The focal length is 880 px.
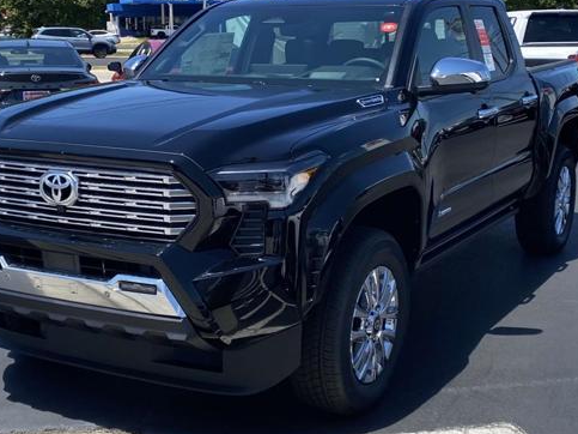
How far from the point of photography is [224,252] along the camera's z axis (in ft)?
11.4

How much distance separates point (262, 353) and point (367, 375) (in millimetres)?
792

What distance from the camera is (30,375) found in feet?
15.3

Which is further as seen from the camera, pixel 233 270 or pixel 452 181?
pixel 452 181

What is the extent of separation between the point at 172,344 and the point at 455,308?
9.20 feet

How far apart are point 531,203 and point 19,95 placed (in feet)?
24.3

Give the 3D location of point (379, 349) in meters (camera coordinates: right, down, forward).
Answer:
(0.44, 0.63, 4.27)

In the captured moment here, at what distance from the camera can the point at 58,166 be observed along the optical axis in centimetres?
367

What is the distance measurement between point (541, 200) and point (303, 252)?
3774 millimetres

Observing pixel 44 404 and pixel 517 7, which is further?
pixel 517 7

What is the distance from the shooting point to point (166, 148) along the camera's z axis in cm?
350

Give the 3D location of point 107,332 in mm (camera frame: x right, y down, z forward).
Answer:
(-739, 469, 3589)

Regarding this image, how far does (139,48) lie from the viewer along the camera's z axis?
16928mm

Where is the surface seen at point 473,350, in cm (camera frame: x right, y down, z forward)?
(106, 77, 513)

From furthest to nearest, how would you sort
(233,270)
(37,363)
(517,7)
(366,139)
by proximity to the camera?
(517,7) > (37,363) > (366,139) > (233,270)

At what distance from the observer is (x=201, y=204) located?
11.2 ft

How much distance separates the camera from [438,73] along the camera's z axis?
4603 mm

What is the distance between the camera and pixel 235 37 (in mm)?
5391

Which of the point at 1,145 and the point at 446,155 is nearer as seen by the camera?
the point at 1,145

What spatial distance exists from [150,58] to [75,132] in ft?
6.14

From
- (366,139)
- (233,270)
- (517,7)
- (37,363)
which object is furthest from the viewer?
(517,7)

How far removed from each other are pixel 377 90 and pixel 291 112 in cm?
74

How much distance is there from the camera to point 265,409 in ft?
14.2
